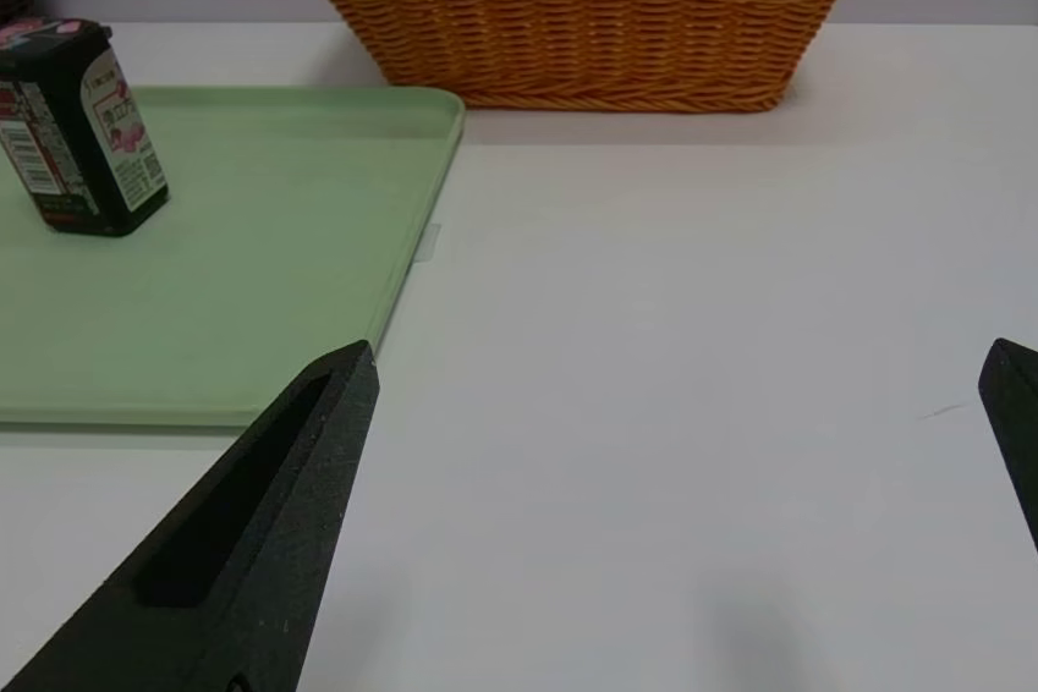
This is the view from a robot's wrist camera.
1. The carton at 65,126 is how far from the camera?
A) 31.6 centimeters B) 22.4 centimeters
A
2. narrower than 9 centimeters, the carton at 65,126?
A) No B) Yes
B
